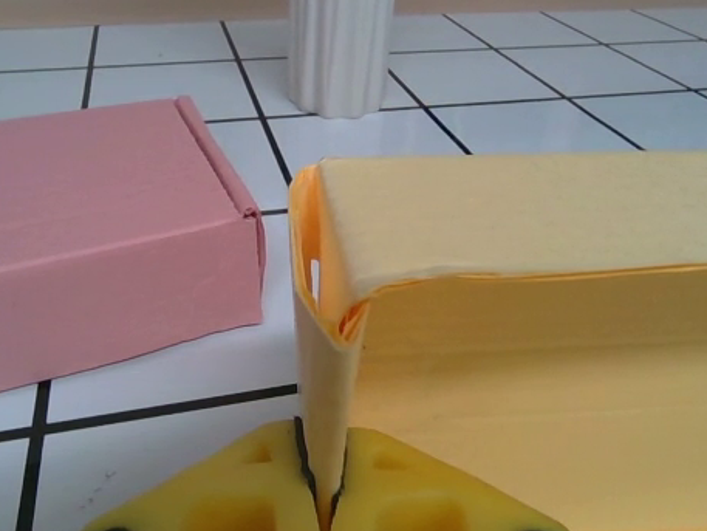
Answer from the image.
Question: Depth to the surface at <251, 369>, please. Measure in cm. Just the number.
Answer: 19.5

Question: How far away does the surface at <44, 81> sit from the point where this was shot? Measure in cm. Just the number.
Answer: 37.2

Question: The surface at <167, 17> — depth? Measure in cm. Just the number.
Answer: 51.2

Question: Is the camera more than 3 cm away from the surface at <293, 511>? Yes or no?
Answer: Yes

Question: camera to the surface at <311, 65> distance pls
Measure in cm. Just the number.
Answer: 33.8

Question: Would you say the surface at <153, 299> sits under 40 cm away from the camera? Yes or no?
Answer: Yes

